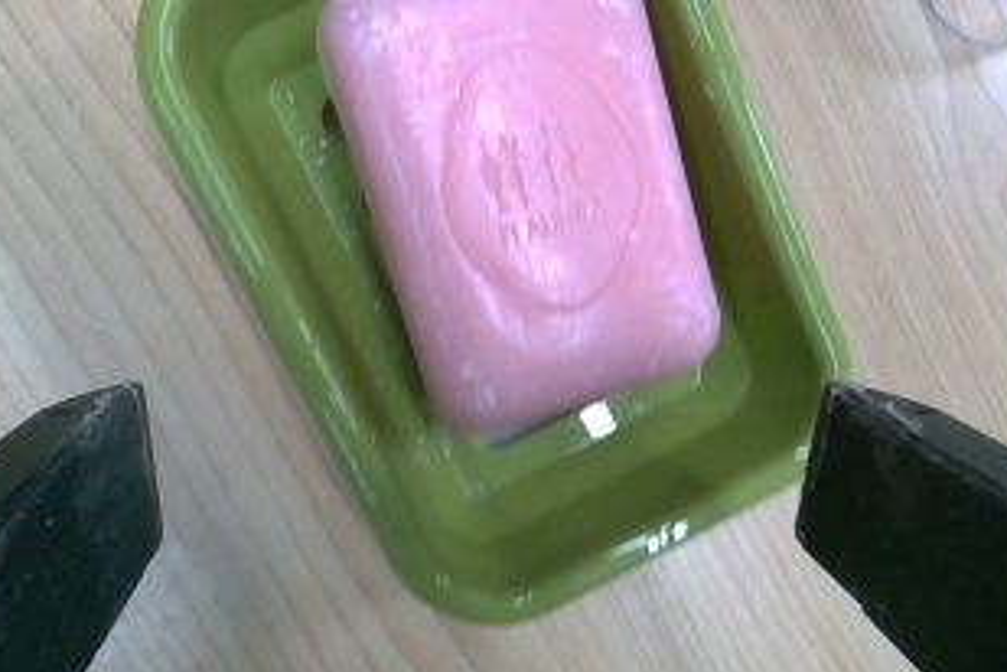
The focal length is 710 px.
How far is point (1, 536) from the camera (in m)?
0.061
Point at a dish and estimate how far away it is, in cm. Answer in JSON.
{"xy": [483, 539], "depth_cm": 14.0}
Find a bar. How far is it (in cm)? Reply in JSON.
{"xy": [516, 213], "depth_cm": 11.3}
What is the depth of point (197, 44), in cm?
11.5
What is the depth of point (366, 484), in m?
0.124
